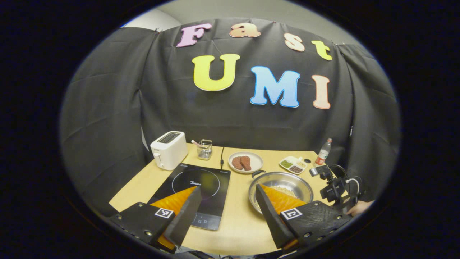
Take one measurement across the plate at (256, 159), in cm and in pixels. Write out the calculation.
True size ≈ 21.6 cm
Edge pixels: (228, 162), (263, 162)
Apparent size = 263 − 228 = 35 px
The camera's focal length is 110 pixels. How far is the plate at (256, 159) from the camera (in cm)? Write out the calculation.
Depth = focal length × true size / apparent size = 110 × 21.6 / 35 = 67.9 cm
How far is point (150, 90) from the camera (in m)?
0.791
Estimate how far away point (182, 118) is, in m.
0.866
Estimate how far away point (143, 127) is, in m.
0.931
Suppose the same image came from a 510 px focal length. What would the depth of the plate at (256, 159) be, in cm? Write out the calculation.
Depth = focal length × true size / apparent size = 510 × 21.6 / 35 = 314.7 cm
